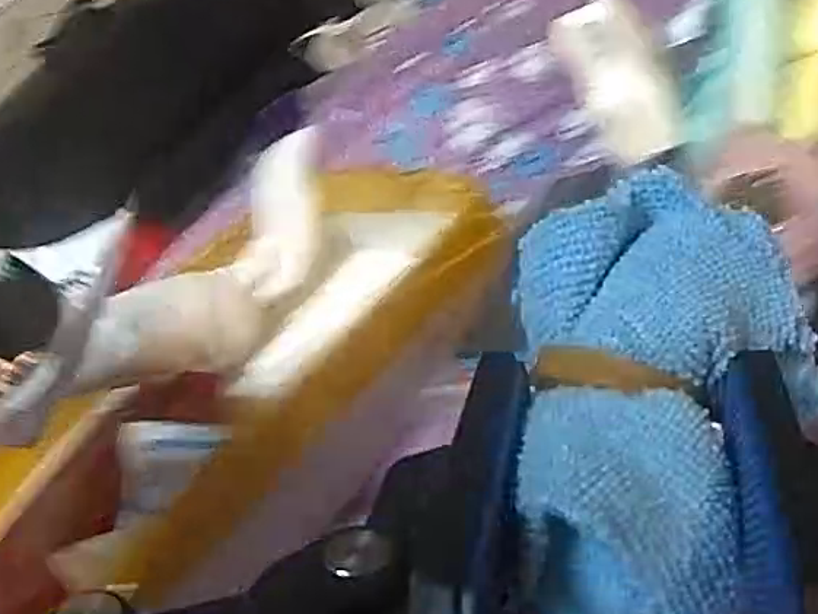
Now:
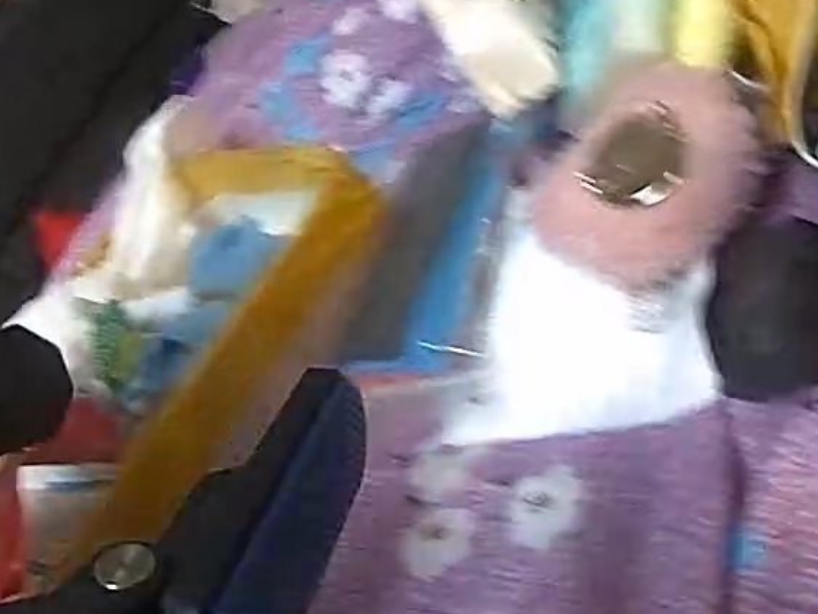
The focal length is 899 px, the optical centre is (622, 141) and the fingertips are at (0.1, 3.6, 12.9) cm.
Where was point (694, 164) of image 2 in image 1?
[796, 217]
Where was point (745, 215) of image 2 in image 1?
out of view
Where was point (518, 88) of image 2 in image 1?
[642, 145]
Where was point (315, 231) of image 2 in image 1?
[444, 248]
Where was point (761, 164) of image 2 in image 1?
out of view
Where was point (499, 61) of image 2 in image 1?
[628, 120]
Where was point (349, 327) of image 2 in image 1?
[469, 332]
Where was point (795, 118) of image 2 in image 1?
out of view
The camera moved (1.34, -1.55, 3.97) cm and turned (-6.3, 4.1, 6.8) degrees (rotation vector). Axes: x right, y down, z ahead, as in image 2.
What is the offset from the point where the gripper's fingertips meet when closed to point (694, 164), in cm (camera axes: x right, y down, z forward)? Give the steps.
In image 1: (796, 217)
Lens distortion: small
With the camera's turn undone = (796, 217) rotated by (6.3, -4.1, -6.8) degrees = (732, 101)
Parallax in y = 101 - 164 = -63 px
Pixels from centre = 101 - 141 = -40 px
Depth = (focal length × move down - pixels from centre × move ahead) / parallax = (899 × (-1.55) - (-40) × 3.97) / (-63) = (-1393.45 - (-158.8)) / (-63) = -1234.65 / (-63) = 19.6 cm
Right of the camera = (x - centre x) × depth / focal length = (694 - 622) × 19.6 / 899 = 1.6 cm
Down from the camera = (y - centre y) × depth / focal length = (164 - 141) × 19.6 / 899 = 0.5 cm
Offset = (right, down, depth) - fingertips = (1.6, 0.5, 19.6) - (0.1, 3.6, 12.9) = (1.5, -3.1, 6.7) cm
Is that point where the fingertips would close? no
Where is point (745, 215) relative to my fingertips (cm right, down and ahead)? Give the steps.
In image 1: out of view, so can't triangulate
Depth ≈ 19.8 cm
Right of the camera = (x - centre x) × depth / focal length = (745 - 622) × 19.8 / 899 = 2.7 cm
Down from the camera = (y - centre y) × depth / focal length = (215 - 141) × 19.8 / 899 = 1.6 cm
Offset = (right, down, depth) - fingertips = (2.7, 1.6, 19.8) - (0.1, 3.6, 12.9) = (2.6, -2.0, 6.9) cm
Is that point where the fingertips would close? no
